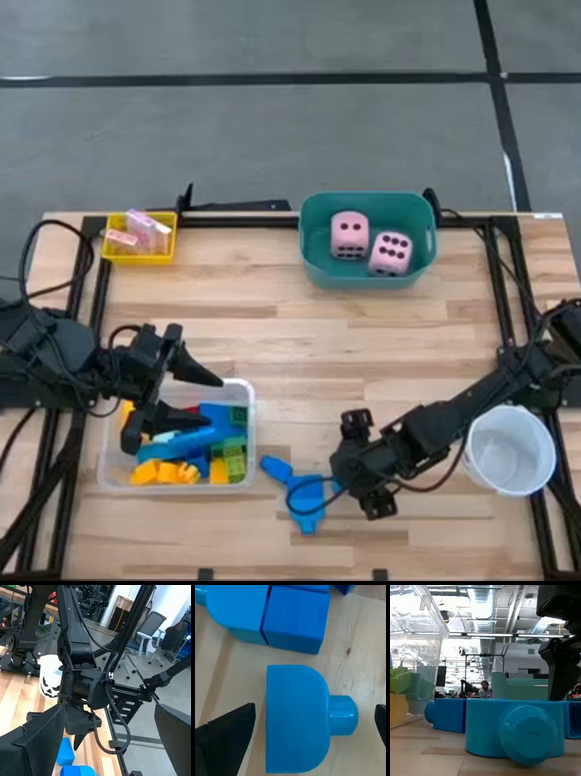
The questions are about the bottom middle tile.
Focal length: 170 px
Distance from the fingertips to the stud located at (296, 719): 1.6 centimetres.
